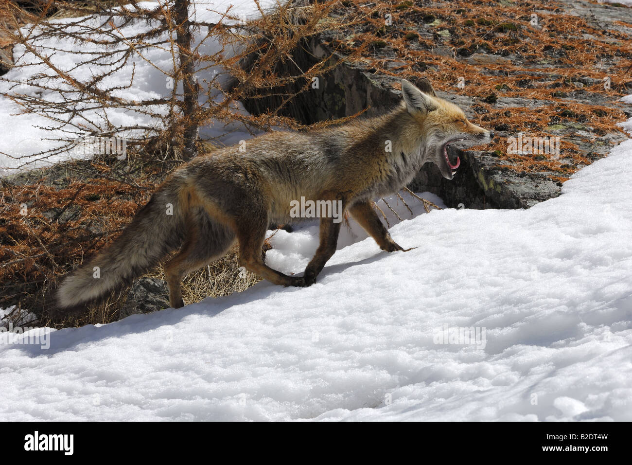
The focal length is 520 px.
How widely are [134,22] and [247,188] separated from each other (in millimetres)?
4348

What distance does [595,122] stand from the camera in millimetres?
7340

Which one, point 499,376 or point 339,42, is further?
point 339,42

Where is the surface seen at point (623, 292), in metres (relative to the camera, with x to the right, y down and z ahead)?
(2.01, 0.39, 3.43)

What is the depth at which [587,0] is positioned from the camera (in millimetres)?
11734

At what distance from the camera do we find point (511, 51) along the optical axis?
938cm

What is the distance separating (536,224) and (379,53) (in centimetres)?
503

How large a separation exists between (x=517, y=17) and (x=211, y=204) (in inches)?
323

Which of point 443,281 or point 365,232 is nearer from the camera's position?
point 443,281

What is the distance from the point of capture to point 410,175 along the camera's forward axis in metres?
5.78

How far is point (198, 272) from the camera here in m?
7.17

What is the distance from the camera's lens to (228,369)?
12.4 ft

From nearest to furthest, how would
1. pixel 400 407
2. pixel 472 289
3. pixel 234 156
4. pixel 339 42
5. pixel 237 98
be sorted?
pixel 400 407, pixel 472 289, pixel 234 156, pixel 237 98, pixel 339 42

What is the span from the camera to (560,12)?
35.1 feet

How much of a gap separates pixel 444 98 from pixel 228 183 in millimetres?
4258

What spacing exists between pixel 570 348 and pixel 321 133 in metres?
3.54

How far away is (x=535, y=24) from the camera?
10.1 meters

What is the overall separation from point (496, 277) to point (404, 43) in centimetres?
633

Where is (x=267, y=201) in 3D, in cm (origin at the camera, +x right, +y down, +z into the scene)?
(-48, -31, 523)

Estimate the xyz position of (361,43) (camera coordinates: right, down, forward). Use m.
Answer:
(0.78, -3.24, 9.01)

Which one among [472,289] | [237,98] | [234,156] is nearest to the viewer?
[472,289]

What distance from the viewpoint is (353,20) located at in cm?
955

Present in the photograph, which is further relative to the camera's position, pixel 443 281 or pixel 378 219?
pixel 378 219
